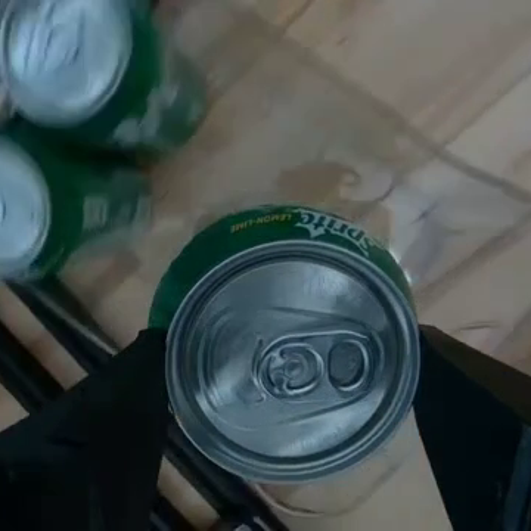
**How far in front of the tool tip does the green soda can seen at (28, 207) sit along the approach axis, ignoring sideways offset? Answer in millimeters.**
around 91 mm

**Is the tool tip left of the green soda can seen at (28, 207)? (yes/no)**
no

